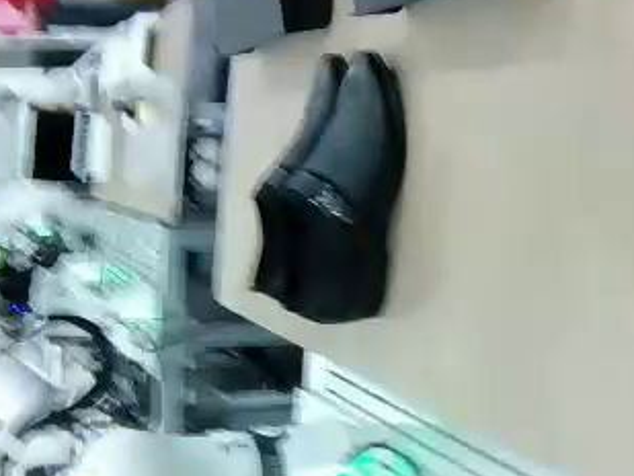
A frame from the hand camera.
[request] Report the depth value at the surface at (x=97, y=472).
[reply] Approximately 34.6 in
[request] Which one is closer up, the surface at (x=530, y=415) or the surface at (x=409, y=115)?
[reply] The surface at (x=530, y=415)
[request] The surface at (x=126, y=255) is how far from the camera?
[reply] Approximately 96.1 in
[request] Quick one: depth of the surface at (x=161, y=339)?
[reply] Approximately 80.7 in
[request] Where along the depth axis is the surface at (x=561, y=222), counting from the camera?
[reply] Approximately 20.9 in
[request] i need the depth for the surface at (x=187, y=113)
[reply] Approximately 78.0 in
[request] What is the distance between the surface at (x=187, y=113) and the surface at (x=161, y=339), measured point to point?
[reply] Approximately 24.6 in
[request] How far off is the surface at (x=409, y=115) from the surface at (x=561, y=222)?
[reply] Approximately 9.2 in
